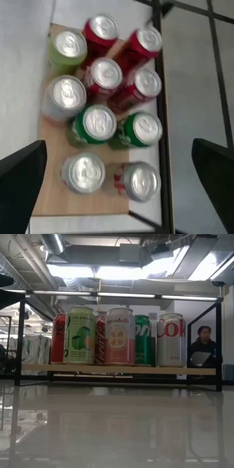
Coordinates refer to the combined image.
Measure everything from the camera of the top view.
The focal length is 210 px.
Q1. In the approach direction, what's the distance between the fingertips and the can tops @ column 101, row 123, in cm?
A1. 21.9 centimetres

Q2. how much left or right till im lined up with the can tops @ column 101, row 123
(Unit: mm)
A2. left: 10 millimetres

